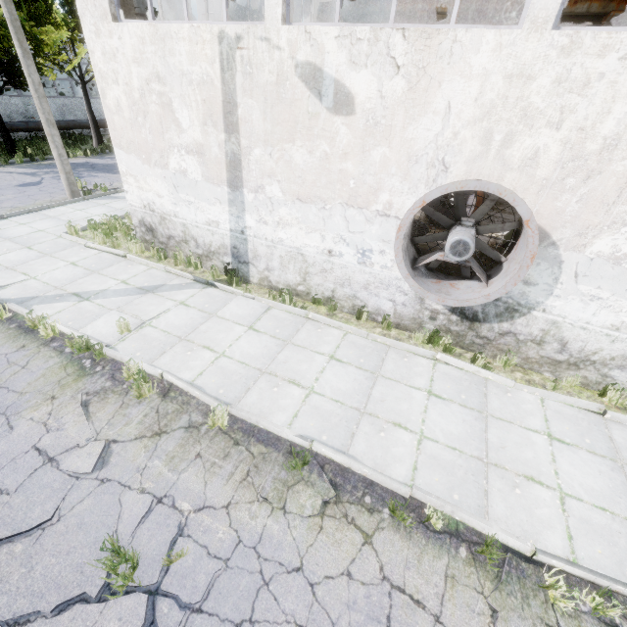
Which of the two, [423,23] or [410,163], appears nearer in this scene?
[410,163]

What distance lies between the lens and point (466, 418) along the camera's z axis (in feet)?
18.0

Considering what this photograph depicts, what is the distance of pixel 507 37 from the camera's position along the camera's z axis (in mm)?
4383

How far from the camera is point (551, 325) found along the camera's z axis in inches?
237

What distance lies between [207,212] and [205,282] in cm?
184

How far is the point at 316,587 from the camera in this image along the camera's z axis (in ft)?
11.4

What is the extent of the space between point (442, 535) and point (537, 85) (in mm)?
6302

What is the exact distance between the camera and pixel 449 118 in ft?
16.7

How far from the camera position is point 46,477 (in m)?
4.19

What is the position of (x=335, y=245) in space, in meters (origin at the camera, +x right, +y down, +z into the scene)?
(0.50, -1.54, 7.09)

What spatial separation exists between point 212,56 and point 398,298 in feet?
20.3

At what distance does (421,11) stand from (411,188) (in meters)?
16.1

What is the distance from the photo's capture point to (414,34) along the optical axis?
188 inches

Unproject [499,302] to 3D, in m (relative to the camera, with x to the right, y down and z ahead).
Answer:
(3.68, -0.22, 6.21)

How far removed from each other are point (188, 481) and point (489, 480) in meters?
4.30

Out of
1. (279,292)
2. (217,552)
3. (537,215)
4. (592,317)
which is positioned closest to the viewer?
(217,552)

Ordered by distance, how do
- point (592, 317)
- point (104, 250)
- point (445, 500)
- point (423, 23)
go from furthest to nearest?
point (423, 23) > point (104, 250) > point (592, 317) > point (445, 500)

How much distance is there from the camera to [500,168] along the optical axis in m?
5.14

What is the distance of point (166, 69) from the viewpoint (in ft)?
21.9

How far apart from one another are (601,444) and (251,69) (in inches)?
360

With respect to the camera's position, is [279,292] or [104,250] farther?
[104,250]

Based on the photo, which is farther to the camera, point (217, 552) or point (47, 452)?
point (47, 452)

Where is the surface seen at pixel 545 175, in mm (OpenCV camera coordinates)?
(3664, -2176, 4957)
